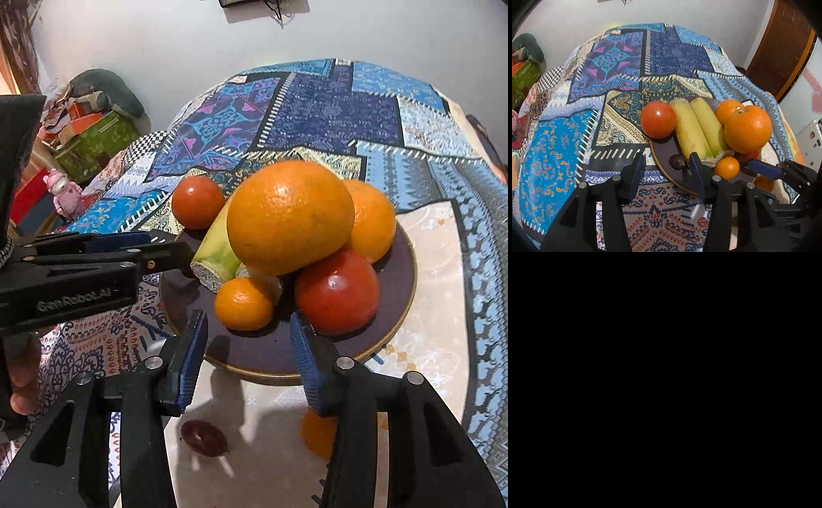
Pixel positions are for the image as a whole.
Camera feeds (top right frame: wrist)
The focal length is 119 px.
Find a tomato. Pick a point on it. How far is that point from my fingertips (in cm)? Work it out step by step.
Where the fingertips would meet: at (667, 155), depth ~ 13.1 cm
Tomato: at (658, 119), depth ~ 13.8 cm
Ahead = object depth - fingertip depth = 13.8 - 13.1 = 0.7 cm
Right of the fingertips ~ -1.1 cm
Down from the fingertips ~ -4.1 cm
Distance = sqrt(ahead**2 + right**2 + down**2) = sqrt(0.7**2 + (-1.1)**2 + (-4.1)**2) = 4.3 cm
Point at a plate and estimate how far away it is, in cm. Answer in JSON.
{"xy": [661, 151], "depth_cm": 14.8}
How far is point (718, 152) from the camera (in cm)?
13.8
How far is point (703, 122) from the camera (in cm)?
16.9
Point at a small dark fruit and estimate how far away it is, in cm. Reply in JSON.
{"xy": [676, 162], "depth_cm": 13.5}
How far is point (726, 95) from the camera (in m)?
0.257
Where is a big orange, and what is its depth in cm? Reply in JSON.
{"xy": [747, 128], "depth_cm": 10.0}
